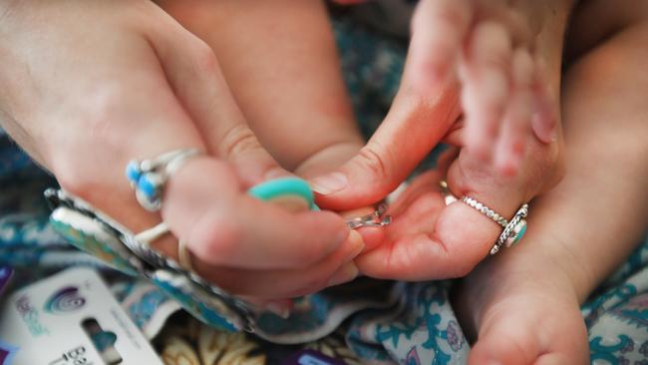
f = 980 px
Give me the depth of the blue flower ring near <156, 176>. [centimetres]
22.2
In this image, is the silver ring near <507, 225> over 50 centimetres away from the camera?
no
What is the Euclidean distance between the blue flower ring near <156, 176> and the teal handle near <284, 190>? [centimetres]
2.9
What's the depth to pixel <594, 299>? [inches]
11.1
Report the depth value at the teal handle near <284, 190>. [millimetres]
223
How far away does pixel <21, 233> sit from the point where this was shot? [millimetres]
304
